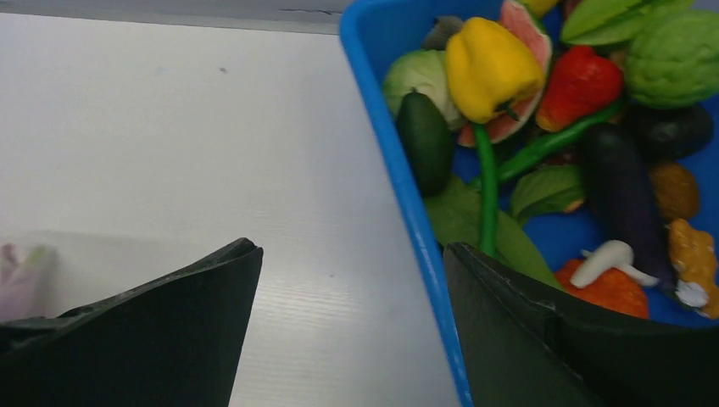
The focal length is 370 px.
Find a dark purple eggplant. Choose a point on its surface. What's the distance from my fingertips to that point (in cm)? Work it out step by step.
Where the fingertips would meet: pixel (350, 246), depth ≈ 14.9 cm
Dark purple eggplant: pixel (615, 174), depth ≈ 31.1 cm
Ahead = object depth - fingertip depth = 31.1 - 14.9 = 16.2 cm
Right of the fingertips ≈ 22.5 cm
Down from the fingertips ≈ -4.2 cm
Total distance = √(ahead² + right² + down²) = √(16.2² + 22.5² + (-4.2)²) = 28.0 cm
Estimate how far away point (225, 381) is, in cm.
11.1
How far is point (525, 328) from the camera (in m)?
0.078
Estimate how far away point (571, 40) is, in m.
0.332
